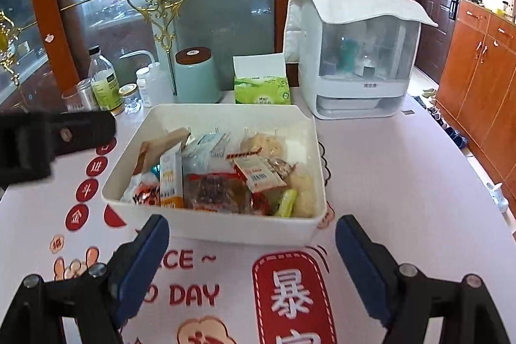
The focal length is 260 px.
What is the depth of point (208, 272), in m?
0.326
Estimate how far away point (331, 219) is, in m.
0.384
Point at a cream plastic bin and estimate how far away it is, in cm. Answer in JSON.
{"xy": [287, 122], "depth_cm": 48.9}
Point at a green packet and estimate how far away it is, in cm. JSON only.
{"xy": [250, 90], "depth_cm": 57.8}
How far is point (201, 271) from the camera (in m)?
0.328
